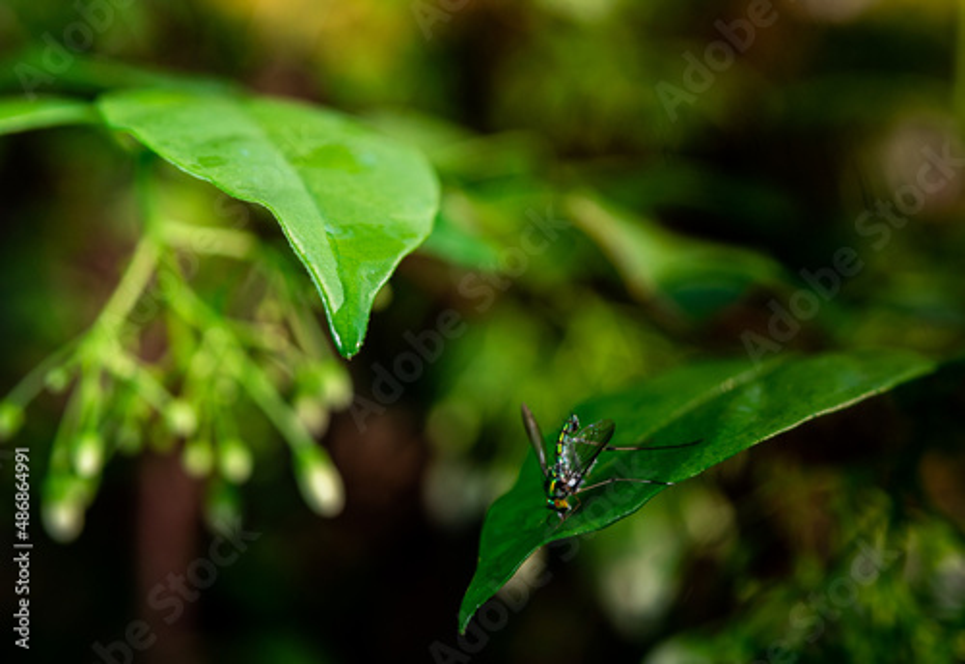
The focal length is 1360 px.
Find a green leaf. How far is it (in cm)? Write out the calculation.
Pixel: (676, 421)
Edges: (483, 537), (919, 356)
Span in pixels = sqrt((919 - 483)^2 + (537 - 356)^2) = 472 px
True span: about 2.5 cm
Distance from the camera = focal length * true span / span in pixels = 1360 * 2.5 / 472 = 7.2 cm
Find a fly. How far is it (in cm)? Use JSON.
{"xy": [578, 460], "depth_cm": 7.3}
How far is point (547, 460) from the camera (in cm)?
7.3
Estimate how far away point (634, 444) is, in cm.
7.2
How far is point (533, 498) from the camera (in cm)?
7.0
